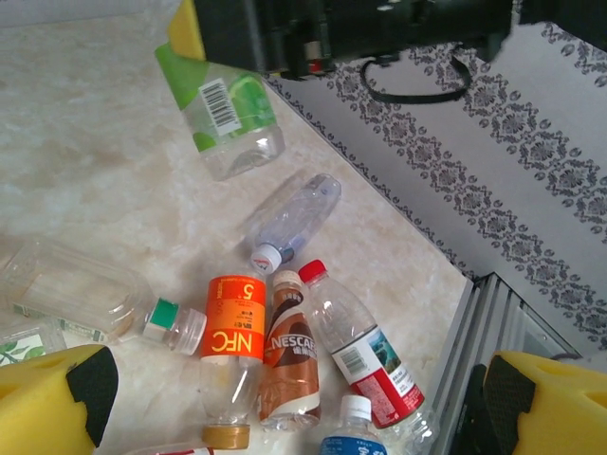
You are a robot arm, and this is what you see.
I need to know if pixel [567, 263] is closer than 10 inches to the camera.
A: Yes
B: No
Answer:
B
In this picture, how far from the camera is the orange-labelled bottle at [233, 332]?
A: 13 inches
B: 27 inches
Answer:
A
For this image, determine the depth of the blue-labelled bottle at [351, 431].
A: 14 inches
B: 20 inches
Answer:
A
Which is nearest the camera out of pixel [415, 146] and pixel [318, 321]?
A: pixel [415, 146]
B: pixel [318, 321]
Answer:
B
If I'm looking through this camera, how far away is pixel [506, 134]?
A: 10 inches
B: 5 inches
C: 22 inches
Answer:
C
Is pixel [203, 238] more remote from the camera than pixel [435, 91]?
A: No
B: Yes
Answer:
A
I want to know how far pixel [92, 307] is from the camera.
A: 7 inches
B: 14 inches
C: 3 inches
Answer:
B
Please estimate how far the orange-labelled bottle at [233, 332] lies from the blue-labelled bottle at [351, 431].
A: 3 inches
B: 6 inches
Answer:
B
